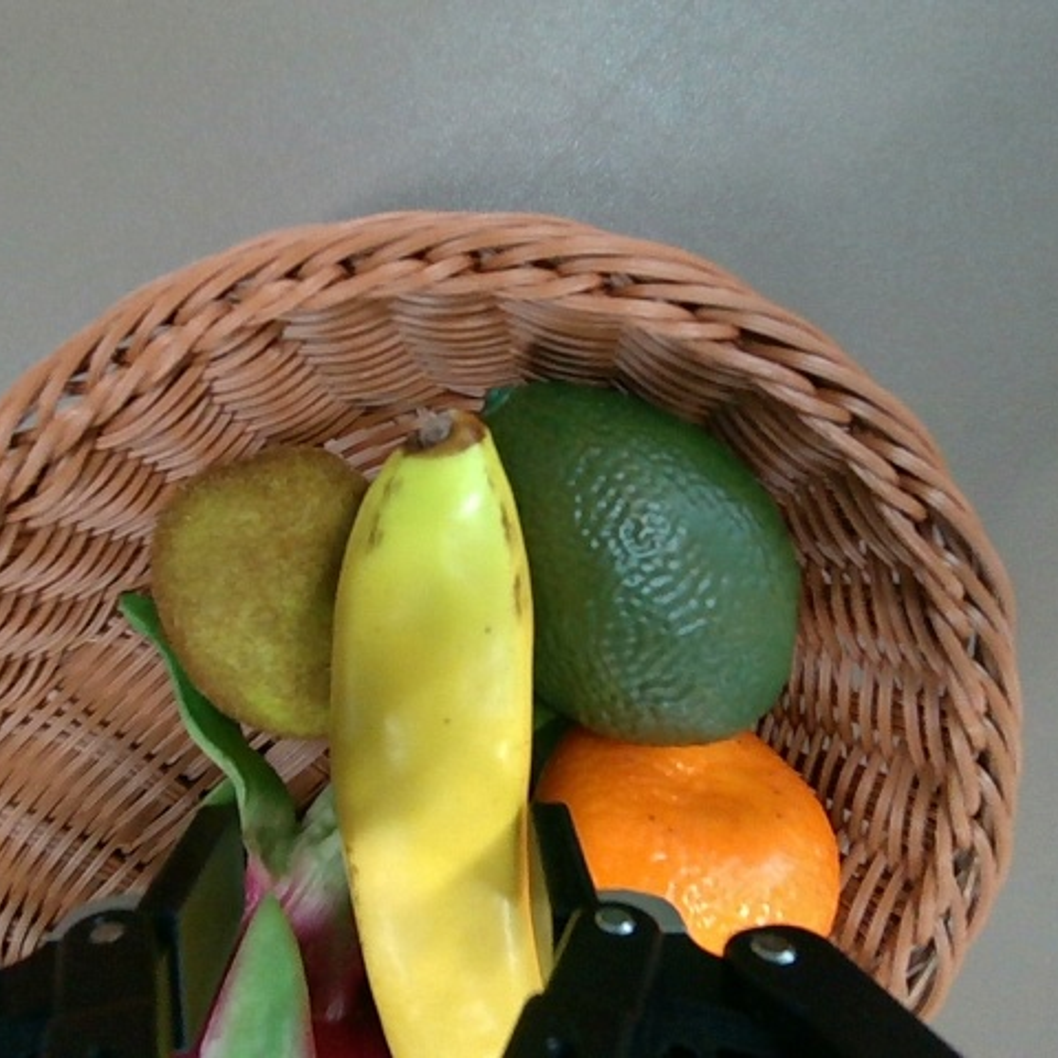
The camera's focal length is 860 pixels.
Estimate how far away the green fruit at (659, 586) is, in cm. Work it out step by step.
True size: about 7.1 cm
Opposite edges: (623, 392), (688, 741)
Size in the image = sqrt((688 - 623)^2 + (741 - 392)^2) = 355 px
Depth = focal length * true size / size in the image = 860 * 7.1 / 355 = 17.2 cm
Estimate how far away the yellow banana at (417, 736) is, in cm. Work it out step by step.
True size: about 3.6 cm
Opposite edges: (332, 739), (530, 733)
Size in the image = sqrt((530 - 332)^2 + (739 - 733)^2) = 198 px
Depth = focal length * true size / size in the image = 860 * 3.6 / 198 = 15.6 cm
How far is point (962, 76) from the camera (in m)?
0.208
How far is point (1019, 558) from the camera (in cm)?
23.6
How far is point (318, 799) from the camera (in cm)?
20.2
